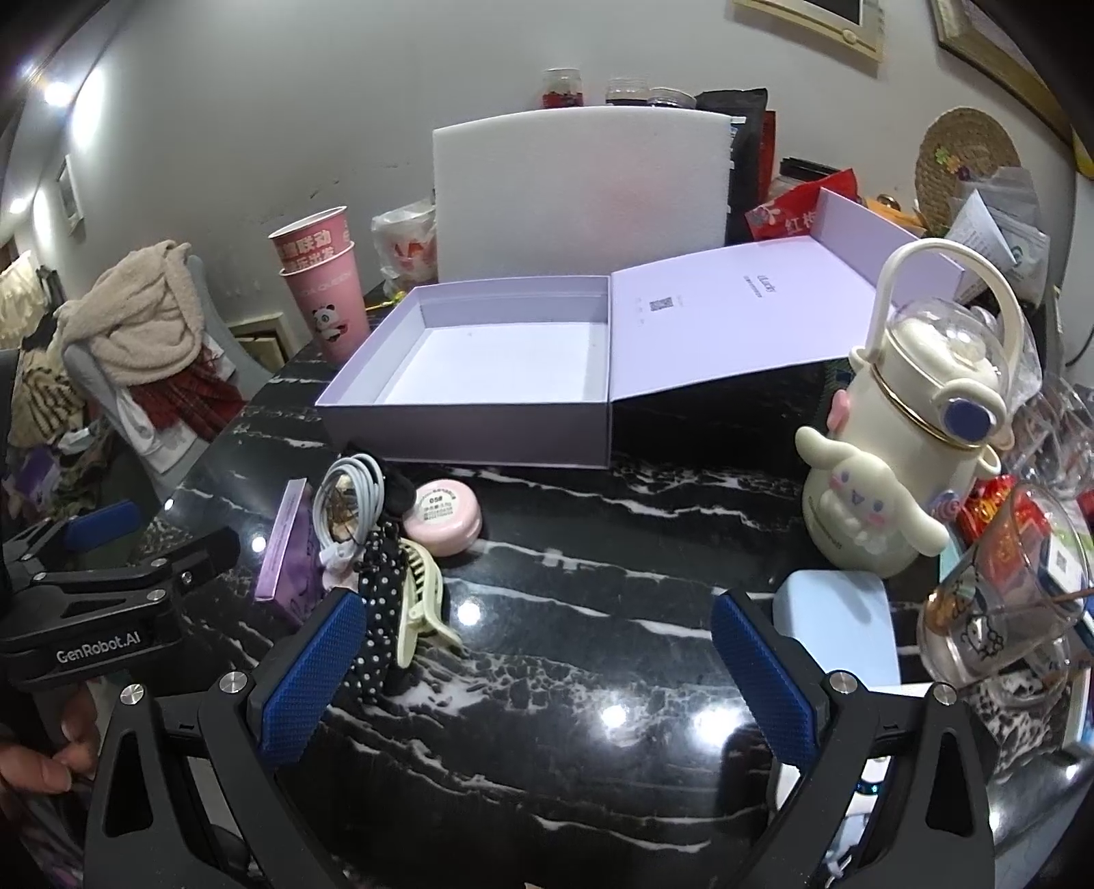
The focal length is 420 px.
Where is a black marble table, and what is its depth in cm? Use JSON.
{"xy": [615, 582], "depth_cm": 23.0}
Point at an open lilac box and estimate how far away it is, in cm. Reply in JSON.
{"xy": [478, 362], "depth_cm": 40.0}
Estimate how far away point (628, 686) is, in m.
0.19
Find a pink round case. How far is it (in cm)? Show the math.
Position in the image: (445, 515)
Opposite edges: (413, 504), (480, 532)
Size in the image = sqrt((480 - 413)^2 + (532 - 504)^2) = 73 px
Physical size: about 4.5 cm
Distance = focal length * physical size / size in the image = 420 * 4.5 / 73 = 25.9 cm
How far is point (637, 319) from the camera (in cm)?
30.1
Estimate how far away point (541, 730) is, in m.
0.17
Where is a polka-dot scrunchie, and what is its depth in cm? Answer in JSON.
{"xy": [376, 615], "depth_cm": 19.7}
